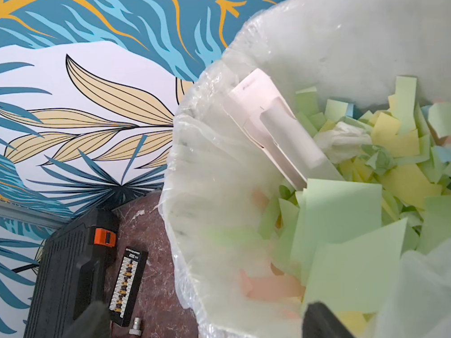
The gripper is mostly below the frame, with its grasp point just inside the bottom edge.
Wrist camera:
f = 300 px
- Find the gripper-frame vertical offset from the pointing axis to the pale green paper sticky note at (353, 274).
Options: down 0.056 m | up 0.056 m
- down 0.056 m
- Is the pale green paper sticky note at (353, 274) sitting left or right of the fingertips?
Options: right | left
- right
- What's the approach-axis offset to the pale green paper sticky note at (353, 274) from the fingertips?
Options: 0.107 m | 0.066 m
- 0.066 m
